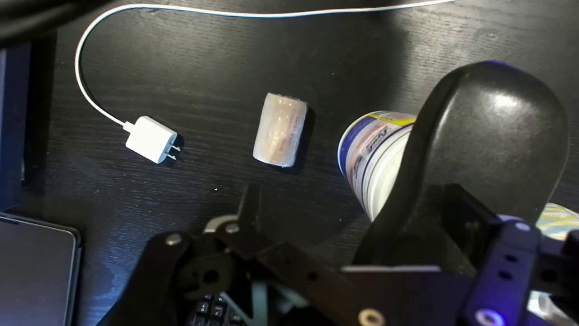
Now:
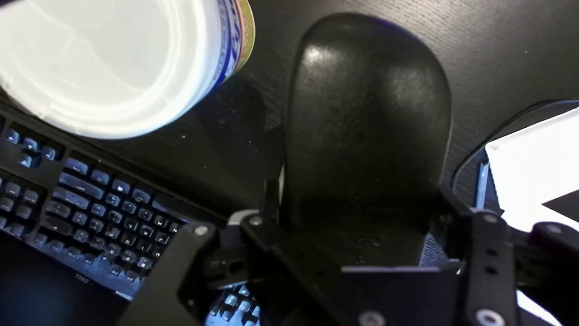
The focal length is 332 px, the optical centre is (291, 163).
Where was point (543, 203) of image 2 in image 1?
out of view
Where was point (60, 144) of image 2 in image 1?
hidden
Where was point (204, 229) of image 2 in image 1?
on the gripper
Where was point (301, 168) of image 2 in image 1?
moved
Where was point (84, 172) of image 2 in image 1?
hidden
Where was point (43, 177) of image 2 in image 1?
hidden
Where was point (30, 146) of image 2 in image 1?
hidden
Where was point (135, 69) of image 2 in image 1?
hidden
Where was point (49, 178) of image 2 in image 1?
hidden
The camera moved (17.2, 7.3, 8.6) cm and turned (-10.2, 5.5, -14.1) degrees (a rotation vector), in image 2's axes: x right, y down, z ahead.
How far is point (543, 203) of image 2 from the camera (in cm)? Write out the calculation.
Match in image 1: out of view, so can't triangulate
Depth by eye ≈ 41.4 cm
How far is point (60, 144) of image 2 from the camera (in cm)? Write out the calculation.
Match in image 1: hidden, so can't triangulate
Depth by eye ≈ 36.3 cm
